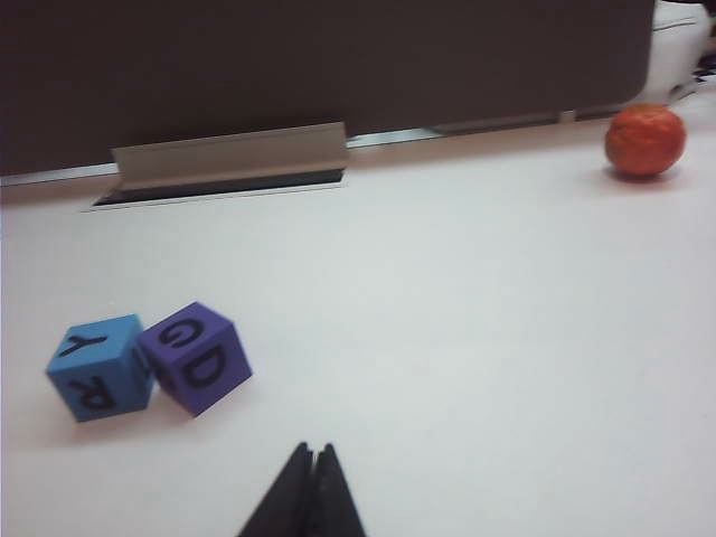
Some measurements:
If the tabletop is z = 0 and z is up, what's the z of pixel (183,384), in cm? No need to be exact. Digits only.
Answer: 3
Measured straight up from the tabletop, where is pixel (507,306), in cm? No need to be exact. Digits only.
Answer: 0
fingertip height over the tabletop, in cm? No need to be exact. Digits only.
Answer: 17
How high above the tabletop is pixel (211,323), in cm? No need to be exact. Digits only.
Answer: 5
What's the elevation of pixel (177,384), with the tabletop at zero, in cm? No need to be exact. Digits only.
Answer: 3
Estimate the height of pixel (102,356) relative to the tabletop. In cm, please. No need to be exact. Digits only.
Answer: 5
